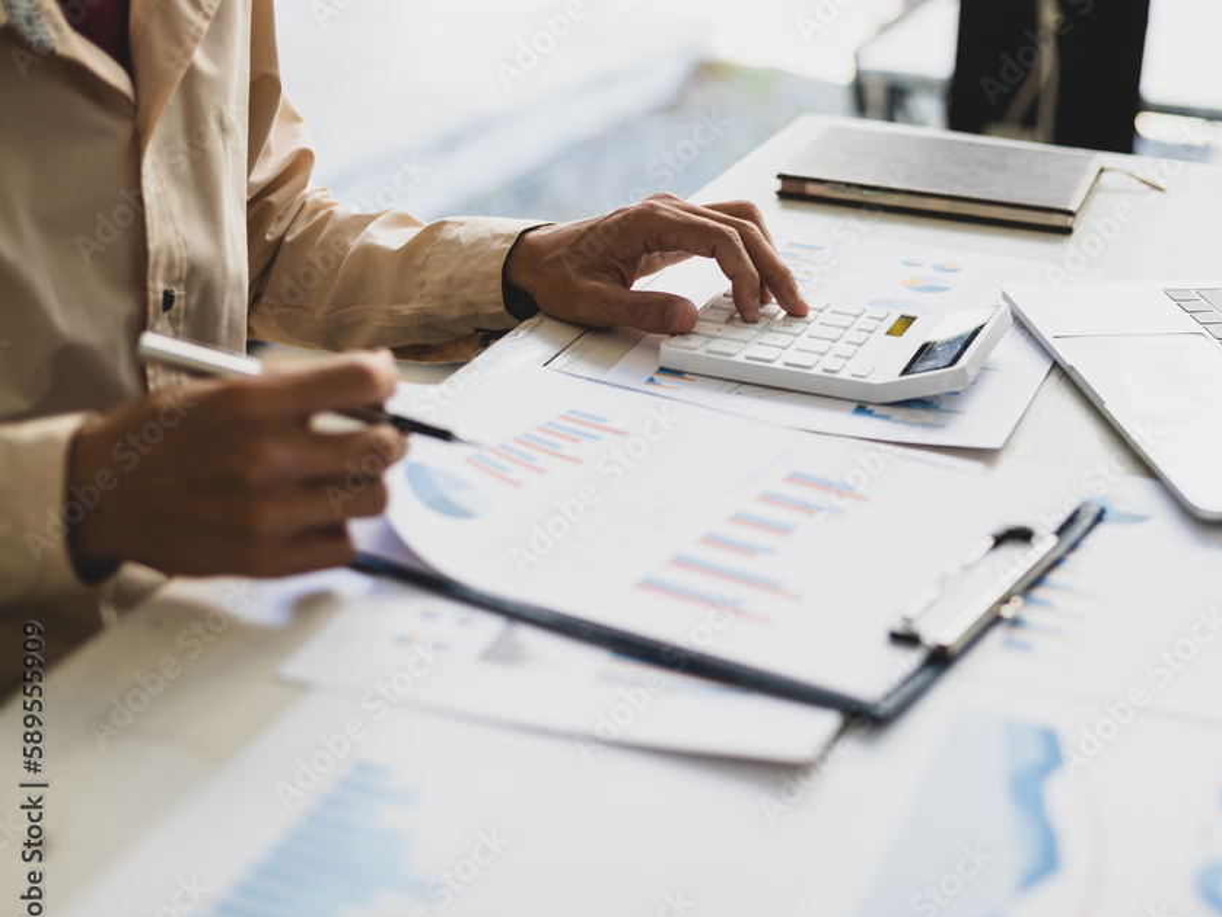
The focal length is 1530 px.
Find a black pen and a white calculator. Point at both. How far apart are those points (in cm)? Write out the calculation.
Black pen: pixel (254, 366), depth ~ 57.3 cm
White calculator: pixel (839, 350), depth ~ 74.4 cm
Difference across the image ~ 23.2 cm
Depth difference = 74.4 - 57.3 = 17.1 cm
Total distance = sqrt(difference across the image**2 + depth difference**2) = sqrt(23.2**2 + 17.1**2) = 28.8 cm
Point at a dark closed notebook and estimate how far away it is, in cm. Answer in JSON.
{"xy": [944, 177], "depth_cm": 98.3}
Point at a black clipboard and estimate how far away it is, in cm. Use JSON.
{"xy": [777, 684], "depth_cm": 53.6}
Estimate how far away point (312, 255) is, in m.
0.879
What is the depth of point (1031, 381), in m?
0.743
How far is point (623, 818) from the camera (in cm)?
49.8
